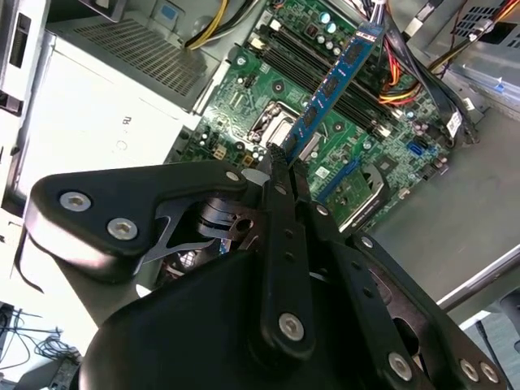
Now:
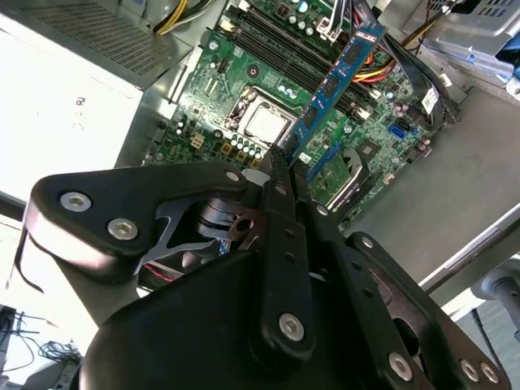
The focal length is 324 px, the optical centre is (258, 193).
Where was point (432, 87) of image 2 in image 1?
[456, 111]
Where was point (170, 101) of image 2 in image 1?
[194, 113]
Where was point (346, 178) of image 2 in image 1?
[367, 194]
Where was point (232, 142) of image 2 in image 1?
[254, 154]
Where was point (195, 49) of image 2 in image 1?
[222, 64]
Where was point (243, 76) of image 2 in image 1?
[268, 91]
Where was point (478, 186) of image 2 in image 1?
[496, 207]
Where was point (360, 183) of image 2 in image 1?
[381, 200]
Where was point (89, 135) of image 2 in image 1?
[132, 152]
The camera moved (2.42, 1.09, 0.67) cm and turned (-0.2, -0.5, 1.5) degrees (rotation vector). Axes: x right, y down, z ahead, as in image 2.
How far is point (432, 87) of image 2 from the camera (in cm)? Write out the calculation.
Same point in image 1: (456, 111)
Lens distortion: small
Corrected for the turn = (456, 111) rotated by (0.2, 0.5, -1.5) degrees = (458, 104)
Disparity in x = 458 - 432 = 26 px
Pixels from centre = 458 - 258 = 200 px
Depth = (focal length * move right - pixels from centre * move ahead) / disparity = (324 * 2.42 - 200 * 0.67) / 26 = (784.08 - 134) / 26 = 650.08 / 26 = 25.0 cm
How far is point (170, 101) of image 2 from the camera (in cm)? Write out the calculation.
Same point in image 1: (194, 113)
Lens distortion: small
Corrected for the turn = (194, 113) rotated by (0.2, 0.5, -1.5) degrees = (195, 114)
Disparity in x = 195 - 170 = 25 px
Pixels from centre = 195 - 258 = -63 px
Depth = (focal length * move right - pixels from centre * move ahead) / disparity = (324 * 2.42 - (-63) * 0.67) / 25 = (784.08 - (-42.21)) / 25 = 826.29 / 25 = 33.1 cm
